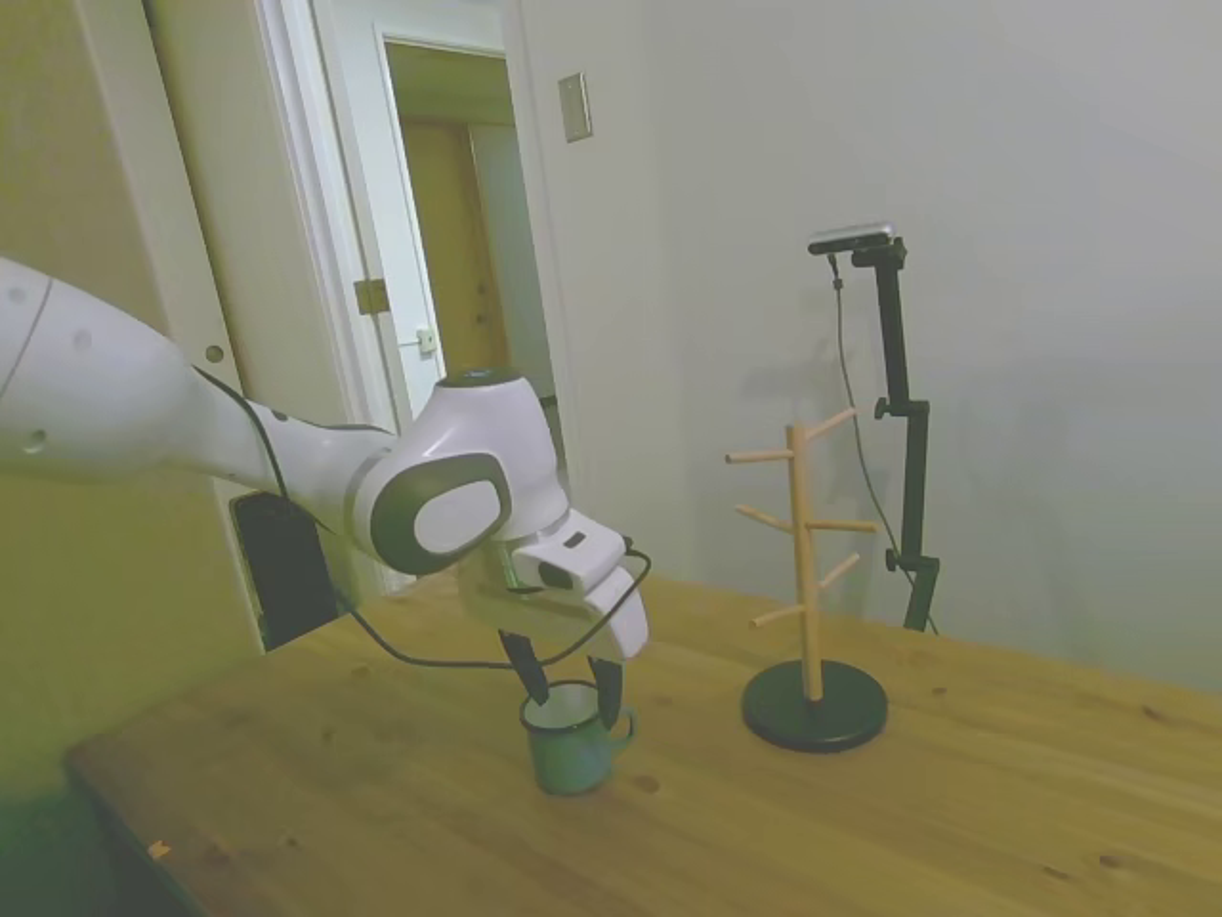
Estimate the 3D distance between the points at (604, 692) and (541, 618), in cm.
9.0
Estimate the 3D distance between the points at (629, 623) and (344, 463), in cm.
26.4
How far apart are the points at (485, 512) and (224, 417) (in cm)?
19.8
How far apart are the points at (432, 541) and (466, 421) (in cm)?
9.4
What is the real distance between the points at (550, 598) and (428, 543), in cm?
15.3
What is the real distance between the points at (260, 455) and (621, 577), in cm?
29.9
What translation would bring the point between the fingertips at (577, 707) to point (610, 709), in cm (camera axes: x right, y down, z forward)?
3.2, -1.3, -4.4
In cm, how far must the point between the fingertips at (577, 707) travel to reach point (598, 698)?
5.8
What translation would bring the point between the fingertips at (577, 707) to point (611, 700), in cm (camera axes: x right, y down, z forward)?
3.4, -2.2, -4.5
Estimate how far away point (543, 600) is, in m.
0.659
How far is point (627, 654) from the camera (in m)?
0.622
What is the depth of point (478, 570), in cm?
69.1
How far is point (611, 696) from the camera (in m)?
0.685
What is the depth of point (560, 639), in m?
0.665
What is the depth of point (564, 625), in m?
0.653
